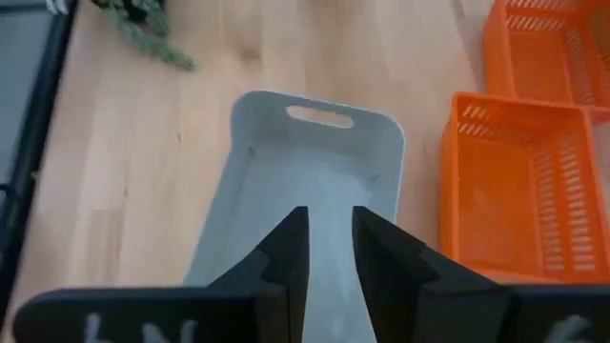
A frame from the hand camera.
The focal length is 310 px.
how far away is the surface at x=569, y=111 from the camera in this shot
Report lengths in millimetres. Roughly is fine.
Answer: 270
If you measured straight from the surface at x=191, y=53 to the surface at x=102, y=108 with a ruler, what would you get? Report lengths in millimetres. Roughly is fine.
Answer: 120
Estimate how far from the lens the surface at x=586, y=90 is. Report lengths in millimetres. Roughly is fine.
Answer: 342
I'd like the distance from the camera to the surface at x=75, y=169. Report lengths in millimetres. Roughly is fine.
Answer: 322
Is the surface at x=102, y=108 at a shallower depth than the surface at x=381, y=317?
Answer: No
Which sits further from the lens, the surface at x=191, y=53 or the surface at x=17, y=230?
Answer: surface at x=191, y=53
